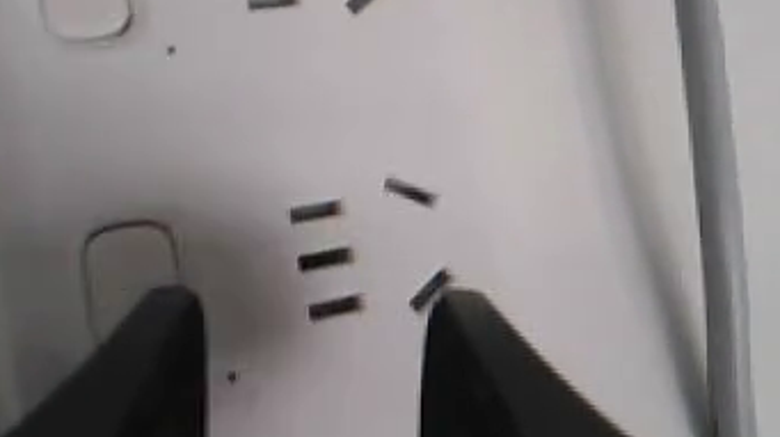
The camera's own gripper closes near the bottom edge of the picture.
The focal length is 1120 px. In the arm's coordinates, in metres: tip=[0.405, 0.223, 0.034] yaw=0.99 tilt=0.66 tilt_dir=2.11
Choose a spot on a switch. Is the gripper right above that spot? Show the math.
Switch: at (120, 261)
Where the gripper would land: (252, 419)
Offset right in the picture ~ -0.017 m
Offset up in the picture ~ 0.019 m
Picture right, in the arm's axes = (cos(yaw), sin(yaw)) = (cos(0.99), sin(0.99)) = (0.549, 0.836)
Picture up, in the arm's axes = (-sin(yaw), cos(yaw)) = (-0.836, 0.549)
Move = offset right * picture right + offset up * picture up = -0.017 * (0.549, 0.836) + 0.019 * (-0.836, 0.549) = (-0.025, -0.004) m
Target = tip + move = (0.405, 0.223) + (-0.025, -0.004) = (0.380, 0.219) m
Length of the move = sqrt((-0.025)**2 + (-0.004)**2) = 0.025 m
Lined up (within 0.02 m)? 0.025 >= 0.02, so no
